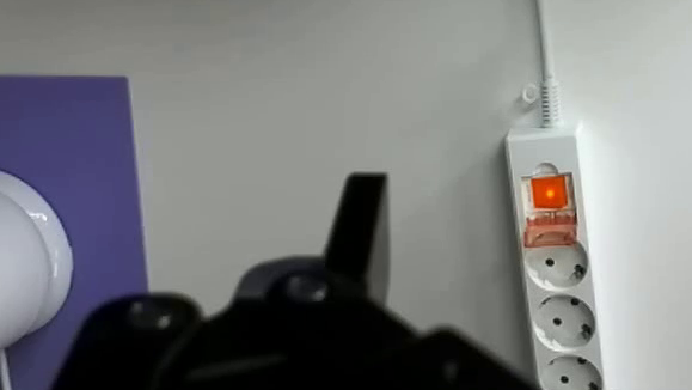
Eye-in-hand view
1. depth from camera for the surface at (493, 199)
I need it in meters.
Roughly 0.601 m.
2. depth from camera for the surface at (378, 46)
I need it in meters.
Roughly 0.594 m.
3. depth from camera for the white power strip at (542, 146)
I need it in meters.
Roughly 0.547 m.
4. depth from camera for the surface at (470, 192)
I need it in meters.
Roughly 0.605 m.
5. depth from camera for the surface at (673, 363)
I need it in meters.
Roughly 0.593 m.
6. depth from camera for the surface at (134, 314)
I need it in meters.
Roughly 0.112 m.
